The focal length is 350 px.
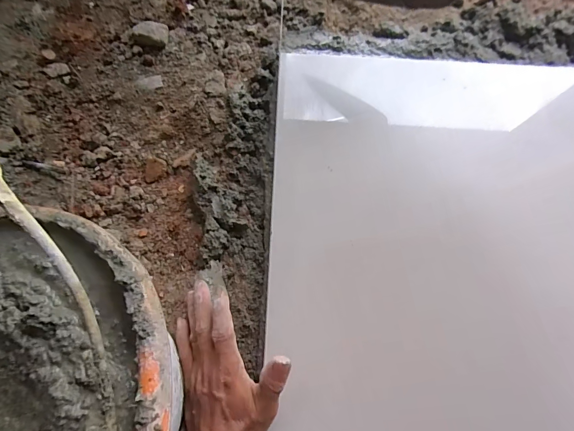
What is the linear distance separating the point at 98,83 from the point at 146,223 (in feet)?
0.670

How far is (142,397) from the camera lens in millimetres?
199

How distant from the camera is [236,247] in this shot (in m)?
0.409

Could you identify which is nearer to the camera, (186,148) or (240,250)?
(240,250)

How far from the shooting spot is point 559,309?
0.433 metres

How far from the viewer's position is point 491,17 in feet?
1.616

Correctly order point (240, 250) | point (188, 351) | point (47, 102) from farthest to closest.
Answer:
1. point (47, 102)
2. point (240, 250)
3. point (188, 351)

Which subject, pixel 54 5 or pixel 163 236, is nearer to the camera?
pixel 163 236

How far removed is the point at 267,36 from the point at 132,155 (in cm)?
24.8

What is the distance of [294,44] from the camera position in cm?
46.2

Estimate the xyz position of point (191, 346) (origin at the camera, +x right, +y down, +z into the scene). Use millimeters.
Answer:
(-99, 134, 356)

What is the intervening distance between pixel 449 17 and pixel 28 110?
59.0 centimetres

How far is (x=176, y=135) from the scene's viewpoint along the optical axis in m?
0.459

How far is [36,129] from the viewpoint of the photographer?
0.449 meters

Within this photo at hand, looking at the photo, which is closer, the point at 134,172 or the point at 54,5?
the point at 134,172

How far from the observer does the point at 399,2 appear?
360 mm

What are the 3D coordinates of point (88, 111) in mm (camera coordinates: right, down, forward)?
(-264, -138, 461)

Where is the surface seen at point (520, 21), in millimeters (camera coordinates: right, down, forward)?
(330, -273, 488)

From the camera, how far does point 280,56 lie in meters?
0.448

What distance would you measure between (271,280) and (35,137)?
35.9 centimetres

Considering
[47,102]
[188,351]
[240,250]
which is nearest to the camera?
[188,351]

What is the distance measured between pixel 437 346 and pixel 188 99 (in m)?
0.441

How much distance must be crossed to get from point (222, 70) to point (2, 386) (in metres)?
0.407
